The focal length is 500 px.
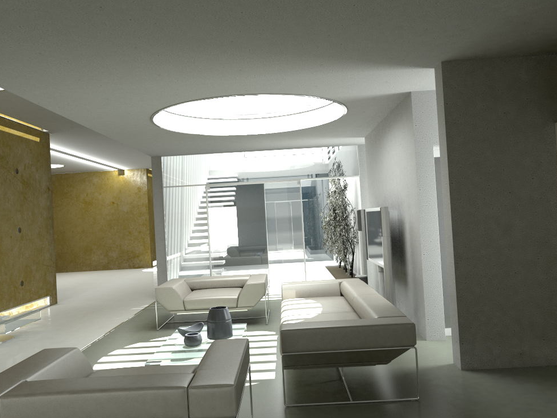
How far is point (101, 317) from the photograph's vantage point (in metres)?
7.96

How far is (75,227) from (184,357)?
531 inches

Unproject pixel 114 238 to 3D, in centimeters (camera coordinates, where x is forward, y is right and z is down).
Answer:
(1664, -542, 99)

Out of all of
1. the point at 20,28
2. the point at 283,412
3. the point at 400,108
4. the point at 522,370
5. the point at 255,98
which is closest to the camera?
the point at 20,28

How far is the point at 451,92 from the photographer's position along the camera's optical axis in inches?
175

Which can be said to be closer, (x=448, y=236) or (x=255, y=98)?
(x=448, y=236)

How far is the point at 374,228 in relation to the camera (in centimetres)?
693

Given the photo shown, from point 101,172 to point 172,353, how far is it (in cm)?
1319

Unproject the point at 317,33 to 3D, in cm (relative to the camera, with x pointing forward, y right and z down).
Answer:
(358, 28, -125)

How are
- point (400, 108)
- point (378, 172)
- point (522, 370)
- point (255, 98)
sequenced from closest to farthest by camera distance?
point (522, 370)
point (400, 108)
point (255, 98)
point (378, 172)

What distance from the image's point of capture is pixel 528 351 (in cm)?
439

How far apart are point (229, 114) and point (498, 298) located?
14.9 ft

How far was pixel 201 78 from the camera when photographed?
4.52m

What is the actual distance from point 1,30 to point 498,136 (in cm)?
392

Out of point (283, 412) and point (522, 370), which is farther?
point (522, 370)

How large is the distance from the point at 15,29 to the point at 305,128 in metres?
4.65

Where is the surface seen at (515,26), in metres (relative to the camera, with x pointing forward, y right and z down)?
(3.67, 1.73, -1.33)

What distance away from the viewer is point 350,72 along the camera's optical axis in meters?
4.62

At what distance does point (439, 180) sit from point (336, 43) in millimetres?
2464

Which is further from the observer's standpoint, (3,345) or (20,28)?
(3,345)

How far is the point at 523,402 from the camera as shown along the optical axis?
3.61 m

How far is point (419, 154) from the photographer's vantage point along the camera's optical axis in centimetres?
547

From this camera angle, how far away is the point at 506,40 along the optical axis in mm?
3974
